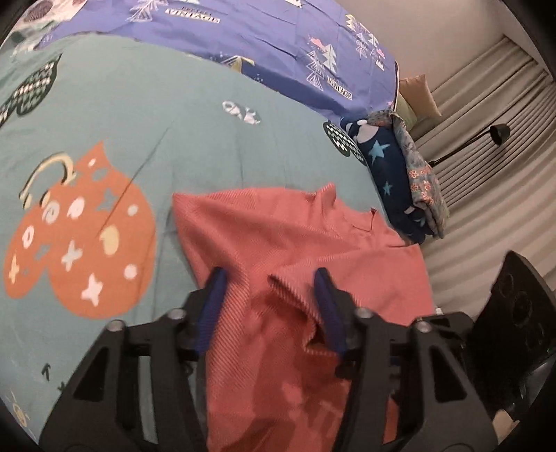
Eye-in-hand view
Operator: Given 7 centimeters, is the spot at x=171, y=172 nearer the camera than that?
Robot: No
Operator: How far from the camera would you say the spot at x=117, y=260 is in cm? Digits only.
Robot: 10.0
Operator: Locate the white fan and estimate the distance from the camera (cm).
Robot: Can't see any white fan
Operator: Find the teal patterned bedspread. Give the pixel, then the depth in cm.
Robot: x=194, y=114, 18.0 centimeters
